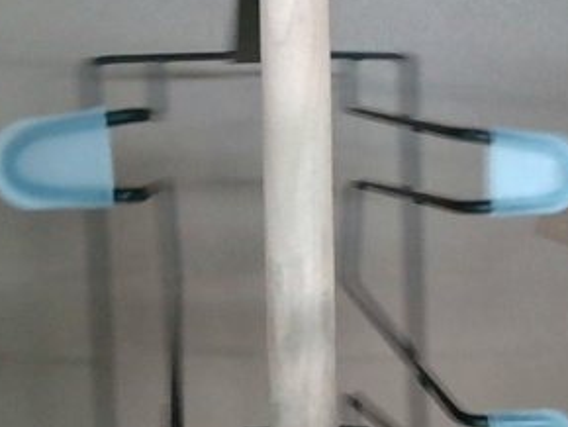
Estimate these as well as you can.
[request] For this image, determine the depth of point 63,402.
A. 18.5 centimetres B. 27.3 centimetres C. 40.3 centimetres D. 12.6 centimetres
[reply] C
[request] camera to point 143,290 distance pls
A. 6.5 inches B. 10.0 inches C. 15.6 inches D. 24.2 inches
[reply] C
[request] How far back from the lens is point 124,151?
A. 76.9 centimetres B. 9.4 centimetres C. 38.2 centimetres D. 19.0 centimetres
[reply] C
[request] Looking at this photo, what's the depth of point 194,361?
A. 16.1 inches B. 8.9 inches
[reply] A
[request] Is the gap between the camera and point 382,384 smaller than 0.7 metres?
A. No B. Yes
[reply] B
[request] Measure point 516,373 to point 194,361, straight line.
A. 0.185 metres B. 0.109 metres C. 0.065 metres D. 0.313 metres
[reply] A
